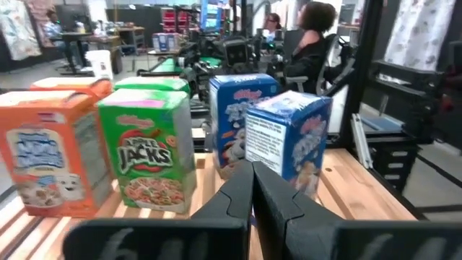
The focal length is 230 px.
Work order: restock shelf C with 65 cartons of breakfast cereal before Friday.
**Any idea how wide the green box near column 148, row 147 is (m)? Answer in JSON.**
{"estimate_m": 0.082}

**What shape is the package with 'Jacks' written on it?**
A rectangular box

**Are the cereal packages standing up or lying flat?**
Standing upright

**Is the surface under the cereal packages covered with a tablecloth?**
No, the packages stand on bare wooden slats.

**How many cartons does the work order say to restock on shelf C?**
The work order calls for 65 cartons.

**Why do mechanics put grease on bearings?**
Grease reduces friction and wear between the moving parts and helps keep out dirt and moisture.

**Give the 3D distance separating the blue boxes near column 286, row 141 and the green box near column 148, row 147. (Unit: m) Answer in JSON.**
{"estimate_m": 0.126}

